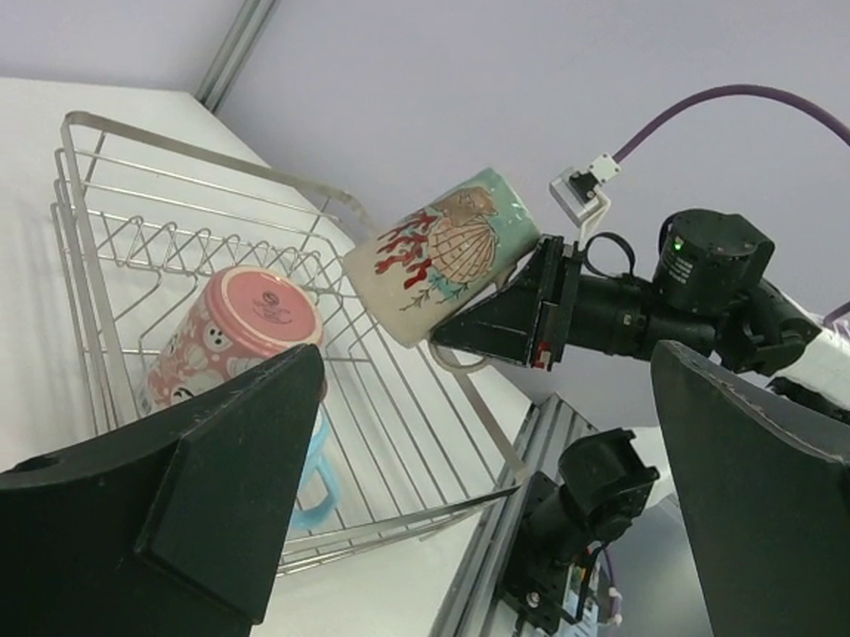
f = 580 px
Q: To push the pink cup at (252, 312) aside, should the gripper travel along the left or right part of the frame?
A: left
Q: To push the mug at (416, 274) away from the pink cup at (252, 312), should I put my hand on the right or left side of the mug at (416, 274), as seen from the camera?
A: left
